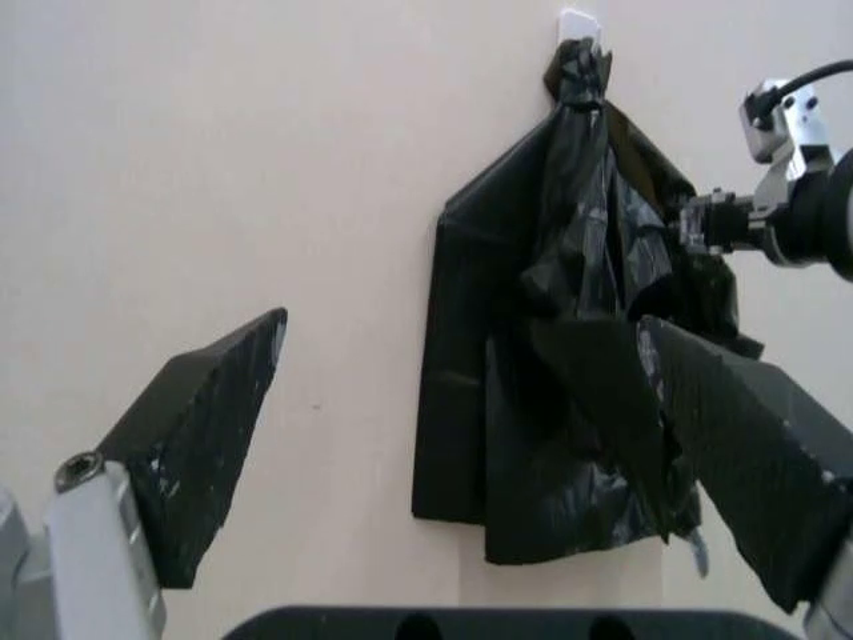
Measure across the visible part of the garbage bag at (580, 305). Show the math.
True span ≈ 31.7 cm
Opposite edges: (431, 289), (737, 322)
Apparent span = √((737 - 431)² + (322 - 289)²) = 308 px
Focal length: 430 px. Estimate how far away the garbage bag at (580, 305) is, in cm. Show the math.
Distance = focal length · true span / apparent span = 430 · 31.7 / 308 = 44.3 cm
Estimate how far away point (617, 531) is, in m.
0.472
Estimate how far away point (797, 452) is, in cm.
7.4
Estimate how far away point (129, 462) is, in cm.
7.1
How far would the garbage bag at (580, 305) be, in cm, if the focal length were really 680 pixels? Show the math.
Distance = focal length · true span / apparent span = 680 · 31.7 / 308 = 70.0 cm
